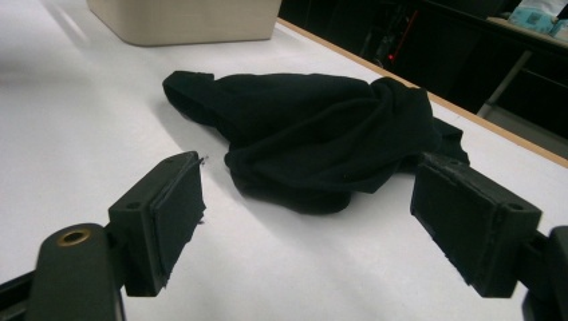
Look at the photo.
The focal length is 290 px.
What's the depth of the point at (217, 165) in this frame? 9 in from the camera.
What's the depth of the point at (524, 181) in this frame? 12 in from the camera.
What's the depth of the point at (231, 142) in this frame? 9 in from the camera.
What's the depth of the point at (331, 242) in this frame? 7 in from the camera.
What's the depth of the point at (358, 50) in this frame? 60 in from the camera.
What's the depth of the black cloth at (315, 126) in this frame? 9 in from the camera.
